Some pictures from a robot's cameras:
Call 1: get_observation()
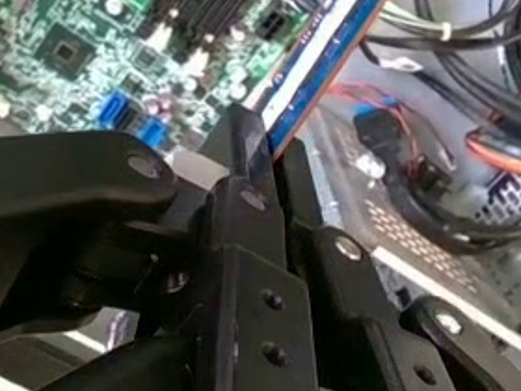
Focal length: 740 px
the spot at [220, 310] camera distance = 3.5 inches
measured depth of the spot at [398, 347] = 3.9 inches
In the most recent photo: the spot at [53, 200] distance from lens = 3.6 inches
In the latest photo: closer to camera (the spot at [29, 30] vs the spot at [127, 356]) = the spot at [127, 356]
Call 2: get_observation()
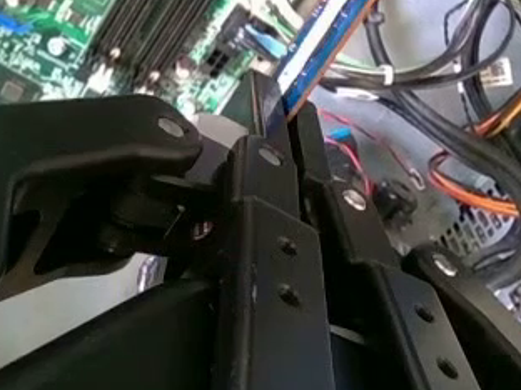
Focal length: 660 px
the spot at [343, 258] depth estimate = 4.3 inches
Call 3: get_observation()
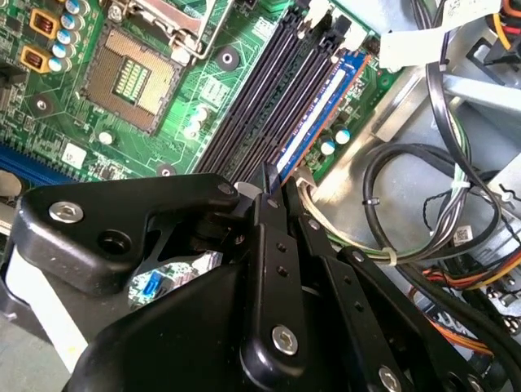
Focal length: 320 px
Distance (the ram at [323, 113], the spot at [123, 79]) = 4.2 inches
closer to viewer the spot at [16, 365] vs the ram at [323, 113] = the ram at [323, 113]
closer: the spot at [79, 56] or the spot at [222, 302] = the spot at [222, 302]
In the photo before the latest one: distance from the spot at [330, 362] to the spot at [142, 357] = 0.8 inches
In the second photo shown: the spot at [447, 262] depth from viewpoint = 4.6 inches
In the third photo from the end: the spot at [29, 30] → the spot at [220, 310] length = 11.4 inches
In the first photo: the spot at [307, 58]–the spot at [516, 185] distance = 11.1 inches
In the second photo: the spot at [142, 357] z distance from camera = 2.9 inches
